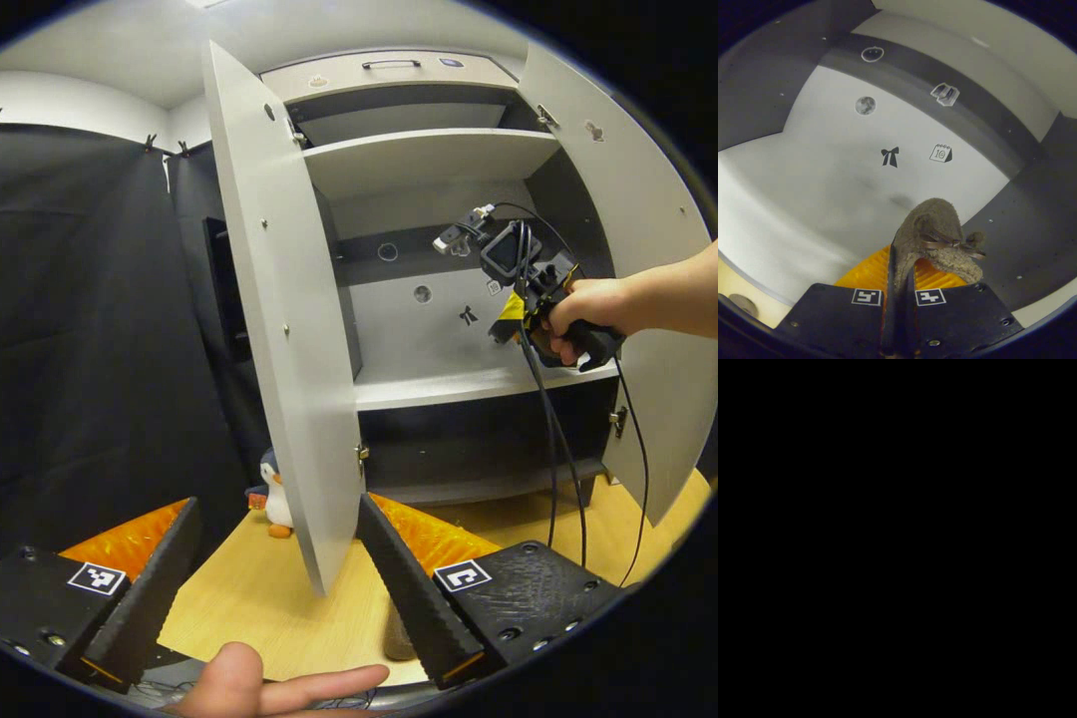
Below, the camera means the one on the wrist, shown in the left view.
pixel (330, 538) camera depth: 28.9 centimetres
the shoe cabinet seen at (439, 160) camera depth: 46.9 centimetres
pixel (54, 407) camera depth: 43.0 centimetres
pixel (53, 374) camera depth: 43.7 centimetres
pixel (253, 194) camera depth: 20.7 centimetres
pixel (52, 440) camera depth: 41.2 centimetres
